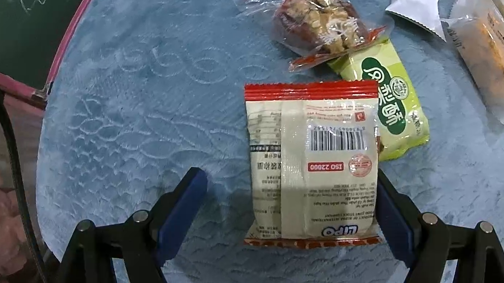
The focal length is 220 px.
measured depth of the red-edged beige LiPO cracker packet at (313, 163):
9 centimeters.
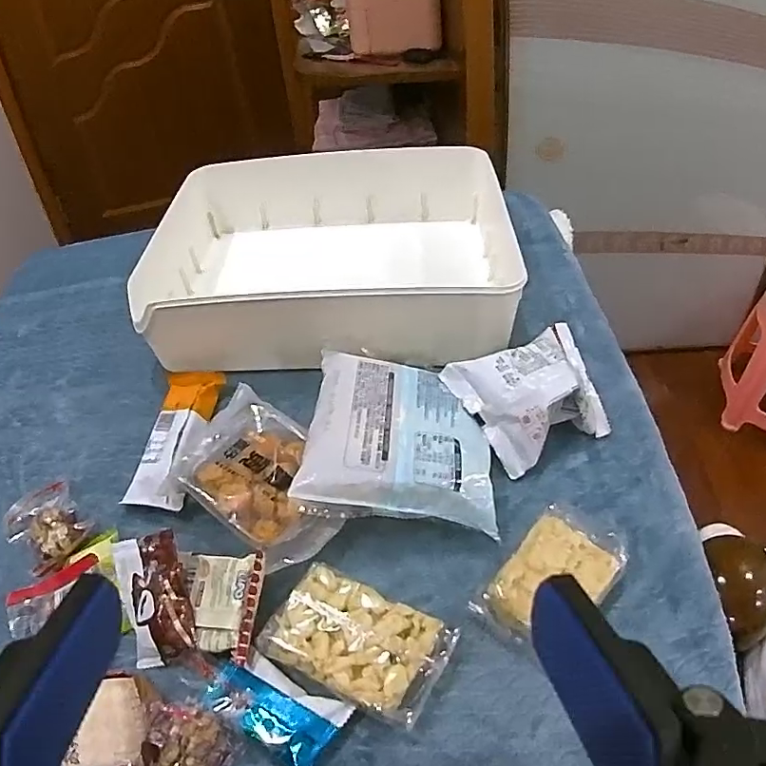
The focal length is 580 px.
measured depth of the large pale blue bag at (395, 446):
36 centimeters.
